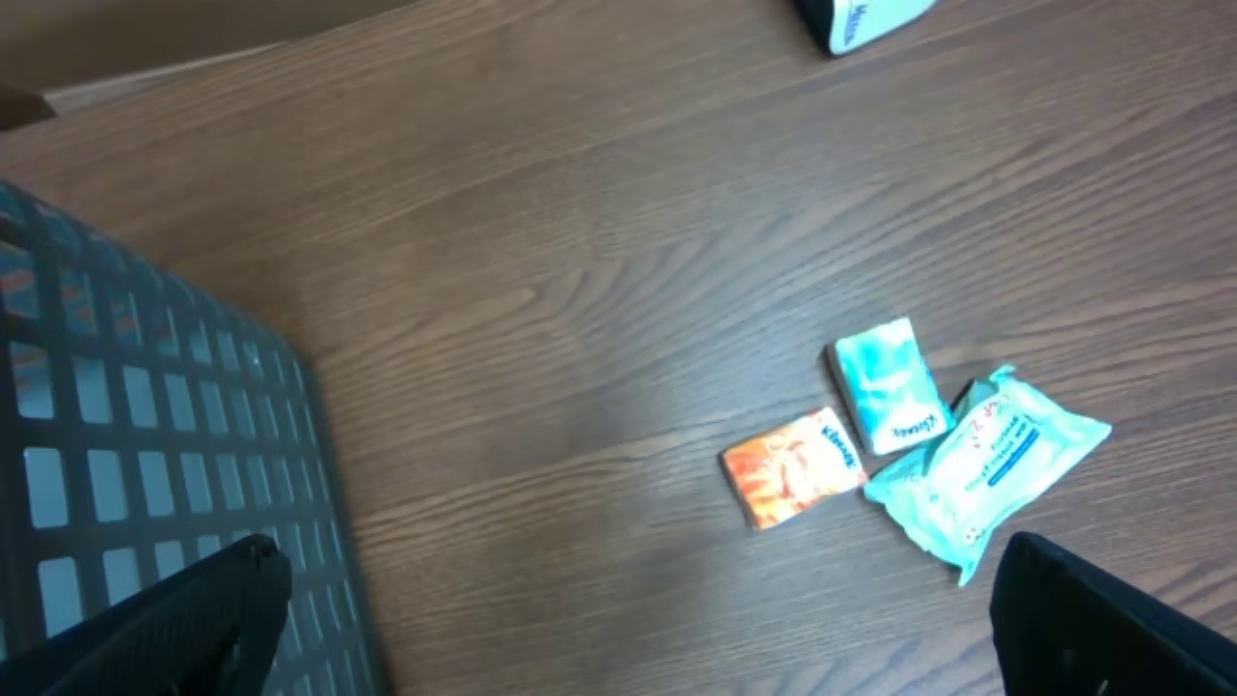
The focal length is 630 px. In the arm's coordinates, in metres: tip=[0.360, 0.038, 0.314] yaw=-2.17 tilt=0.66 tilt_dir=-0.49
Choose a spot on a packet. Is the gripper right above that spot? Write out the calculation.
Packet: at (963, 482)
Going straight down, the gripper lands at: (660, 498)
Error right in the picture ≈ 0.179 m
Error up in the picture ≈ 0.011 m
Picture right, in the arm's axes = (cos(yaw), sin(yaw)) = (cos(-2.17), sin(-2.17)) = (-0.564, -0.826)
Picture up, in the arm's axes = (-sin(yaw), cos(yaw)) = (0.826, -0.564)
Move = error right × picture right + error up × picture up = 0.179 × (-0.564, -0.826) + 0.011 × (0.826, -0.564) = (-0.092, -0.154) m
Goal = tip + move = (0.360, 0.038) + (-0.092, -0.154) = (0.268, -0.116) m
Length of the move = √((-0.092)² + (-0.154)²) = 0.179 m
Lined up (within 0.02 m)? 0.179 ≥ 0.02, so no
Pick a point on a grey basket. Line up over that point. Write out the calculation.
Grey basket: at (165, 443)
Going straight down, the gripper lands at: (660, 498)
Error right in the picture ≈ -0.198 m
Error up in the picture ≈ 0.026 m
Picture right, in the arm's axes = (cos(yaw), sin(yaw)) = (cos(-2.17), sin(-2.17)) = (-0.564, -0.826)
Picture up, in the arm's axes = (-sin(yaw), cos(yaw)) = (0.826, -0.564)
Move = error right × picture right + error up × picture up = -0.198 × (-0.564, -0.826) + 0.026 × (0.826, -0.564) = (0.133, 0.149) m
Goal = tip + move = (0.360, 0.038) + (0.133, 0.149) = (0.493, 0.187) m
Length of the move = √(0.133² + 0.149²) = 0.200 m
Lined up before moving (within 0.02 m)? 0.200 ≥ 0.02, so no
